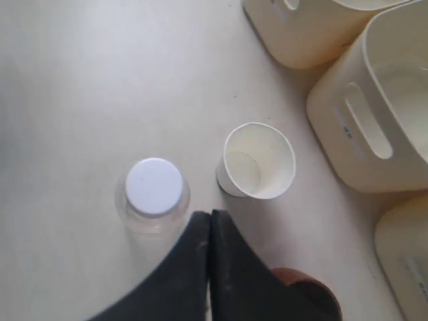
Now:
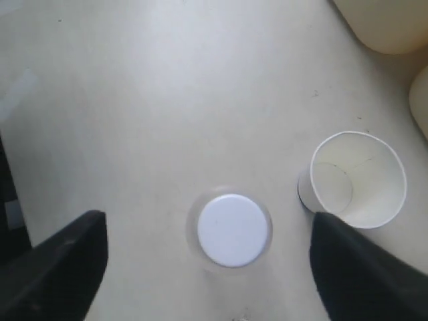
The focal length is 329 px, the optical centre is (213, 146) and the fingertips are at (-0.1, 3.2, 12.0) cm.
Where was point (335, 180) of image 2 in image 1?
[247, 167]
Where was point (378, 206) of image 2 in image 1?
[276, 184]
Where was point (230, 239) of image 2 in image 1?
[153, 192]
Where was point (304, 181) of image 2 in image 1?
[220, 166]
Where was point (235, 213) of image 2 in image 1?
[157, 172]
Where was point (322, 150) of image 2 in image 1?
[233, 137]
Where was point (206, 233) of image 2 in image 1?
[132, 187]
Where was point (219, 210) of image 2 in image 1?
[144, 170]
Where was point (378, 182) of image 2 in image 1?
[277, 165]
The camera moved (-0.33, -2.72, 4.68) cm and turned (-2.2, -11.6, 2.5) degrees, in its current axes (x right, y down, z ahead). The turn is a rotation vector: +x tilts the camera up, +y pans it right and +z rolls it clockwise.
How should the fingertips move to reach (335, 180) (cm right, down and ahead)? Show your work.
Match in image 1: (247, 167)
Lens distortion: small
Corrected for the turn = (247, 167) rotated by (2.2, 11.6, -2.5) degrees = (317, 152)
Disparity in y = 152 - 180 = -28 px
Pixels from centre = 152 - 146 = 6 px
Depth = (focal length × move down - pixels from centre × move ahead) / disparity = (329 × (-2.72) - 6 × 4.68) / (-28) = (-894.88 - 28.08) / (-28) = -922.96 / (-28) = 33.0 cm
Right of the camera = (x - centre x) × depth / focal length = (335 - 213) × 33.0 / 329 = 12.2 cm
Down from the camera = (y - centre y) × depth / focal length = (180 - 146) × 33.0 / 329 = 3.4 cm
Offset = (right, down, depth) - fingertips = (12.2, 3.4, 33.0) - (-0.1, 3.2, 12.0) = (12.3, 0.2, 21.0) cm
Between the fingers? no
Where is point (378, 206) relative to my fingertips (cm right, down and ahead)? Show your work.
Match in image 1: (276, 184)
Lens distortion: small
Corrected for the turn = (276, 184) rotated by (2.2, 11.6, -2.5) degrees = (350, 169)
Disparity in y = 169 - 206 = -37 px
Pixels from centre = 169 - 146 = 23 px
Depth = (focal length × move down - pixels from centre × move ahead) / disparity = (329 × (-2.72) - 23 × 4.68) / (-37) = (-894.88 - 107.64) / (-37) = -1002.52 / (-37) = 27.1 cm
Right of the camera = (x - centre x) × depth / focal length = (378 - 213) × 27.1 / 329 = 13.6 cm
Down from the camera = (y - centre y) × depth / focal length = (206 - 146) × 27.1 / 329 = 4.9 cm
Offset = (right, down, depth) - fingertips = (13.6, 4.9, 27.1) - (-0.1, 3.2, 12.0) = (13.7, 1.7, 15.1) cm
Between the fingers? no
